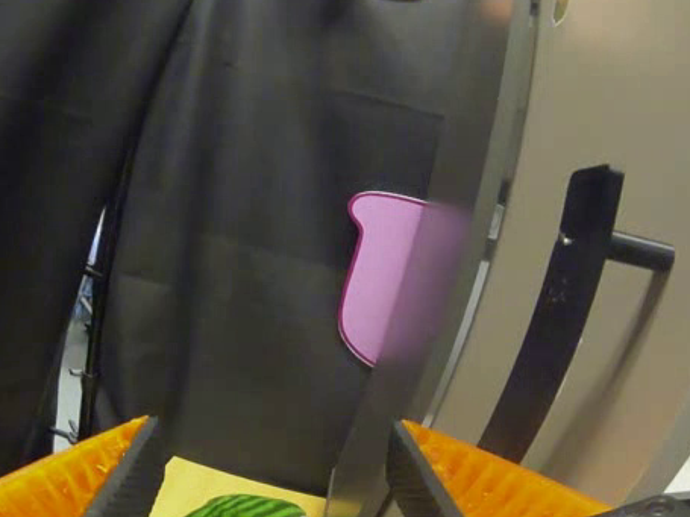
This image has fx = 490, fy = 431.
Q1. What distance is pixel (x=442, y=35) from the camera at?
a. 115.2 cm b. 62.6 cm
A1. b

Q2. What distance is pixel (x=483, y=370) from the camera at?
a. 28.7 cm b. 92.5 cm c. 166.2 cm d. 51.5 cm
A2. a

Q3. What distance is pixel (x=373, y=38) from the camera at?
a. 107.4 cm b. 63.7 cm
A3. b

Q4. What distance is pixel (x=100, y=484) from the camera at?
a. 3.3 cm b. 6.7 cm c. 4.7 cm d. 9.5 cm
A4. d

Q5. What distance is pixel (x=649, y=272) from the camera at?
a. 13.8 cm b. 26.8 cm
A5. a

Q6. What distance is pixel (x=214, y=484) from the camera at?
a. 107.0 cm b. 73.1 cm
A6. b

